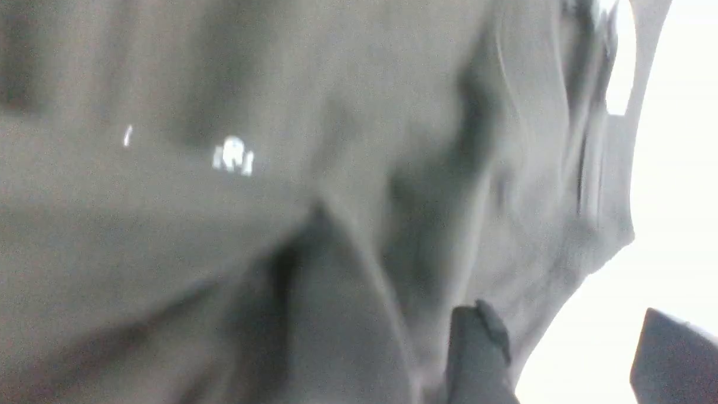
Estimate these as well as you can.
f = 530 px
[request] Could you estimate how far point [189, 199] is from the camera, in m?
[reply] Estimated at 0.167 metres.
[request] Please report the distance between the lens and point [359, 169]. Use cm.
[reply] Somewhere near 20.1 centimetres.
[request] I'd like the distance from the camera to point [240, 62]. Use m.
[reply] Roughly 0.167 metres from the viewpoint.
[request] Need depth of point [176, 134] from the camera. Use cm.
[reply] Somewhere near 16.3 centimetres.
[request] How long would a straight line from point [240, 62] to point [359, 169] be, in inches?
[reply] Close to 2.3 inches.
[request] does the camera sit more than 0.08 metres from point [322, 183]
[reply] Yes.
